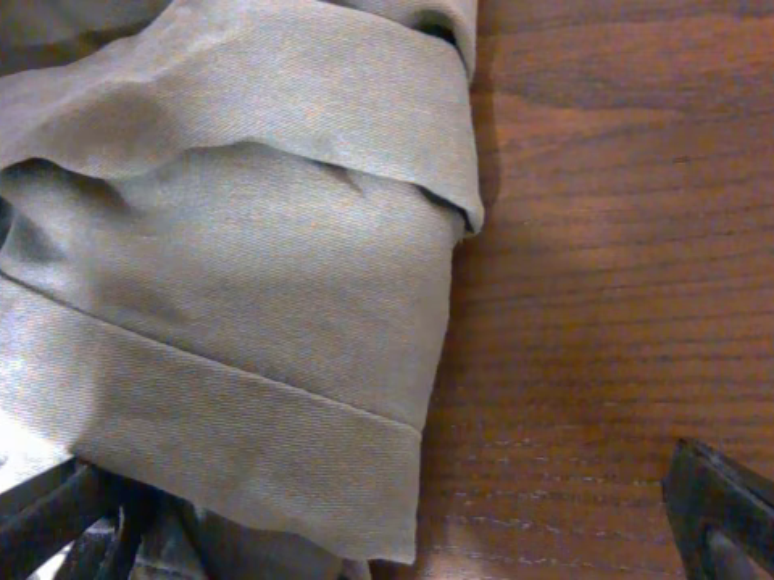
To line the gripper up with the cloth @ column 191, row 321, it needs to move 0.035 m to the left.
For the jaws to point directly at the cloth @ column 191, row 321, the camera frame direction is up.
